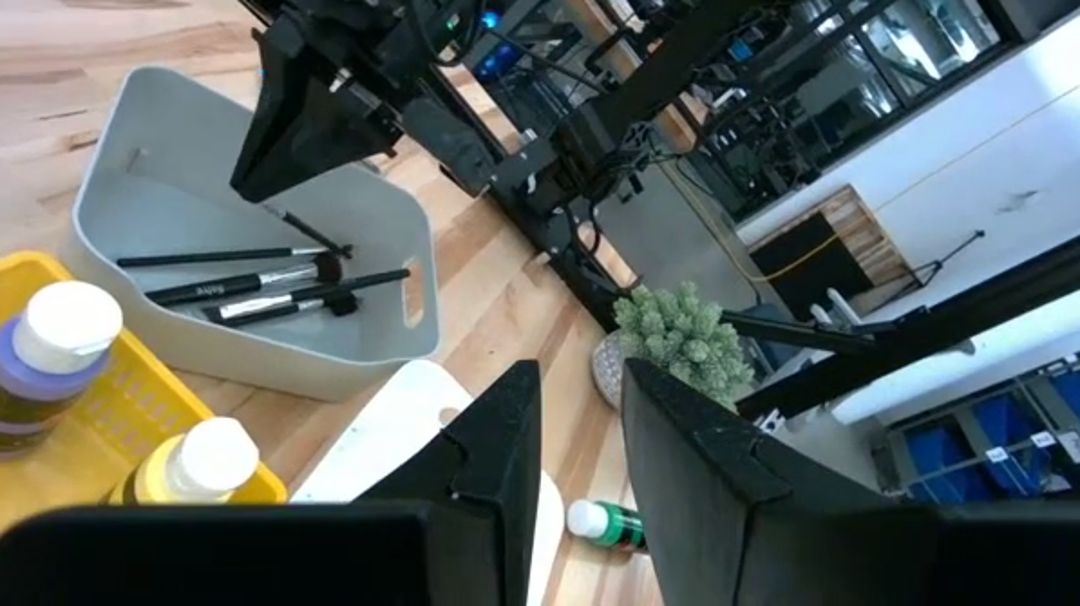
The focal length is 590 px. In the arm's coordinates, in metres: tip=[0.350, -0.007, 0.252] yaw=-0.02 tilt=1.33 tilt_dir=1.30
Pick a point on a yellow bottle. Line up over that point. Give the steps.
Yellow bottle: pixel (203, 462)
Going straight down, the gripper lands: below the image
Offset right in the image ≈ -0.024 m
Offset up in the image ≈ 0.047 m
Image right, in the arm's axes = (cos(yaw), sin(yaw)) = (cos(-0.02), sin(-0.02)) = (1.000, -0.020)
Image up, in the arm's axes = (-sin(yaw), cos(yaw)) = (0.020, 1.000)
Move = offset right × image right + offset up × image up = -0.024 × (1.000, -0.020) + 0.047 × (0.020, 1.000) = (-0.023, 0.047) m
New position = tip + move = (0.350, -0.007) + (-0.023, 0.047) = (0.327, 0.040) m
Distance to move = √((-0.023)² + 0.047²) = 0.052 m
Lined up already (within 0.02 m)? 0.052 ≥ 0.02, so no
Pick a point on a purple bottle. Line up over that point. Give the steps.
Purple bottle: pixel (47, 355)
Going straight down, the gripper lands: below the image
Offset right in the image ≈ -0.083 m
Offset up in the image ≈ 0.063 m
Image right, in the arm's axes = (cos(yaw), sin(yaw)) = (cos(-0.02), sin(-0.02)) = (1.000, -0.020)
Image up, in the arm's axes = (-sin(yaw), cos(yaw)) = (0.020, 1.000)
Move = offset right × image right + offset up × image up = -0.083 × (1.000, -0.020) + 0.063 × (0.020, 1.000) = (-0.082, 0.065) m
New position = tip + move = (0.350, -0.007) + (-0.082, 0.065) = (0.268, 0.058) m
Distance to move = √((-0.082)² + 0.065²) = 0.105 m
Lined up already (within 0.02 m)? 0.105 ≥ 0.02, so no
